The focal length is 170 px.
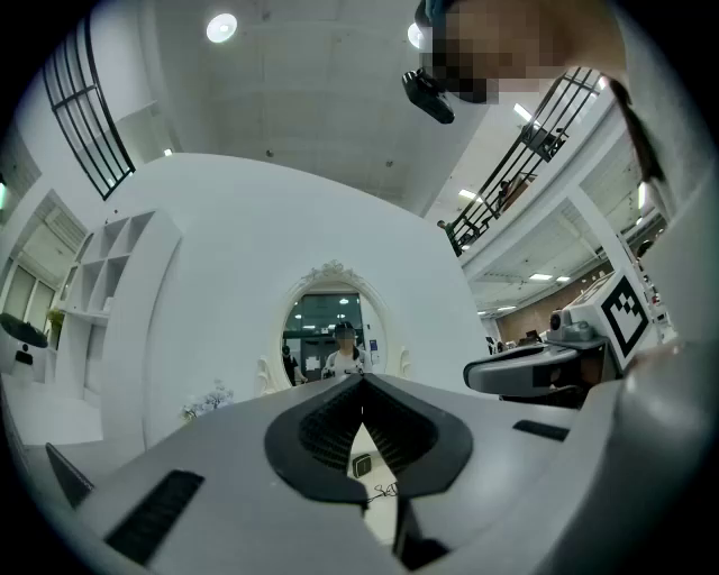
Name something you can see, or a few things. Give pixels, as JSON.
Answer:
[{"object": "dark box", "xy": [362, 465]}, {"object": "curler", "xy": [385, 491]}]

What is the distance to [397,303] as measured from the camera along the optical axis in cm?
79.6

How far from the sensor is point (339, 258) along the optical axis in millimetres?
851

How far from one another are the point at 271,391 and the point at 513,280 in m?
4.803

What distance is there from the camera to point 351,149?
3241 mm

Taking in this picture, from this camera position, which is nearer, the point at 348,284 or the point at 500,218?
the point at 348,284

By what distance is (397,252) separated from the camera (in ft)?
3.157

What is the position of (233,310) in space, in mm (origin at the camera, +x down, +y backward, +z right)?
(95, -645, -548)

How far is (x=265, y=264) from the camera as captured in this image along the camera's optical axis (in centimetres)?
76.9

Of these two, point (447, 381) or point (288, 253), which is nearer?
point (447, 381)

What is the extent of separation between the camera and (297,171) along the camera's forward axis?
1.201 m

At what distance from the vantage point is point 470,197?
3.766 metres

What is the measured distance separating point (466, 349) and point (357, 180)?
14.567 ft

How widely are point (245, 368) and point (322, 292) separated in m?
0.468

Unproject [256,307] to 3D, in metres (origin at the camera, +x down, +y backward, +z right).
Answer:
(0.079, -0.674, -0.440)

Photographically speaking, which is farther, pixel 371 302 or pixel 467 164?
pixel 467 164

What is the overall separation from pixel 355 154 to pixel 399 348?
4314 millimetres

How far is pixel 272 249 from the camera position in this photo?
811 millimetres
